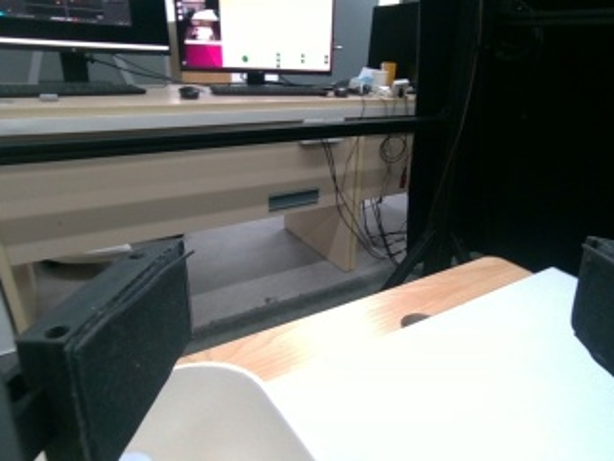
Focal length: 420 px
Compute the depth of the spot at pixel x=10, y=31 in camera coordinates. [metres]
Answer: It's about 1.328 metres away.
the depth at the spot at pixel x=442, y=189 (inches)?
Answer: Somewhere near 57.1 inches.
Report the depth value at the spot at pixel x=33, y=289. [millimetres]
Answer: Estimated at 1541 millimetres.
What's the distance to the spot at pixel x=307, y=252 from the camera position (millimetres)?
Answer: It's about 1983 millimetres away.
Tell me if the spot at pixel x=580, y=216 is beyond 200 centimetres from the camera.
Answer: nope
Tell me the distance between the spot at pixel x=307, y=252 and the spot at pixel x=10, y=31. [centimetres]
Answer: Around 132.3 centimetres, point to point.
